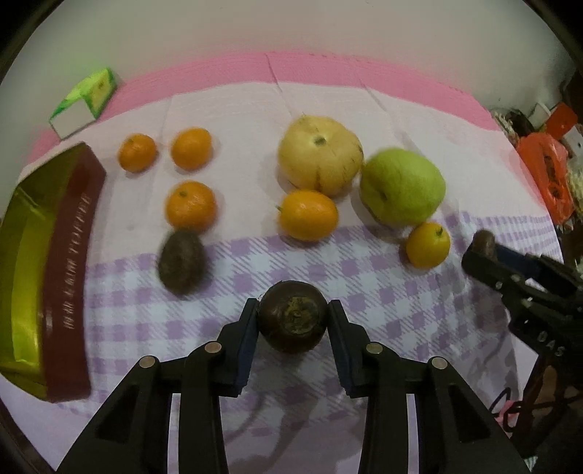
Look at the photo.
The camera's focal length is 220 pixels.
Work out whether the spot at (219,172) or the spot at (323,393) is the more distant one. The spot at (219,172)
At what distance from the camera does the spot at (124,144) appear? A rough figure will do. Roughly 15 centimetres
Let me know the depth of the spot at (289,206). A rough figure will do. Roughly 14 centimetres
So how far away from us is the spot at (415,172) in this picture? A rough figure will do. Roughly 13 centimetres
